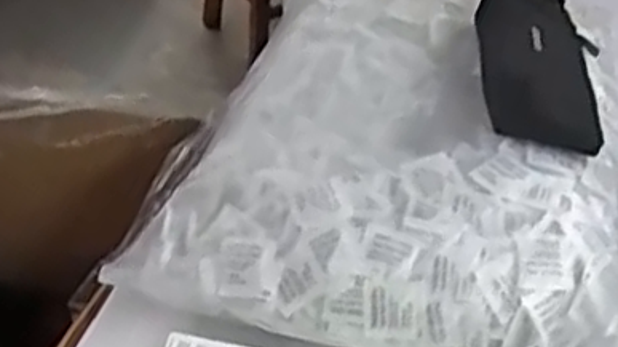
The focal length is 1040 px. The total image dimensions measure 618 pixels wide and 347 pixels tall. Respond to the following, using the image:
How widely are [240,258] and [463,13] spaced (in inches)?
12.82

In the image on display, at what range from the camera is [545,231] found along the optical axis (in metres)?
0.72

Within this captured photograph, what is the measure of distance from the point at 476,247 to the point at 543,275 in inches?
1.94

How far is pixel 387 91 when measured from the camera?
86.2cm

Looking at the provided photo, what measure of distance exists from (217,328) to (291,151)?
144 mm

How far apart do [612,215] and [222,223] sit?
0.29 m

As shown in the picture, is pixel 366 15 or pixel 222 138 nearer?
pixel 222 138

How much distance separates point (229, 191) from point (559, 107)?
26.1cm

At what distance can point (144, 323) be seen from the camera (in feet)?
2.40

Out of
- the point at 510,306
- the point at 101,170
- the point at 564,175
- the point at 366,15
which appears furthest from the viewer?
the point at 101,170

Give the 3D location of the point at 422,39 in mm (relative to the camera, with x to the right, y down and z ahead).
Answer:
(97, -115, 890)

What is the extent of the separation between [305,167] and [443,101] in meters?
0.13

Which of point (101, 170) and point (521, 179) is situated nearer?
point (521, 179)

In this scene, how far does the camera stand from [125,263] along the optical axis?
0.72m

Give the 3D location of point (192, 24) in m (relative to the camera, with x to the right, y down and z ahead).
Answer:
(-0.315, -0.401, 2.810)

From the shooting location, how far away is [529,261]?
2.332 ft

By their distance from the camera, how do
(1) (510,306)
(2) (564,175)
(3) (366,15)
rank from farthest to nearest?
1. (3) (366,15)
2. (2) (564,175)
3. (1) (510,306)

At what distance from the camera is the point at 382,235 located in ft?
2.36

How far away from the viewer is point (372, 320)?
70.9 centimetres

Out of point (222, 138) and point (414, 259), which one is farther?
point (222, 138)

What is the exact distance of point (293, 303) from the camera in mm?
719

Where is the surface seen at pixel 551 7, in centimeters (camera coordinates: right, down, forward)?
(21.1, -14.5, 90.1)

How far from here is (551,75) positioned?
2.686ft
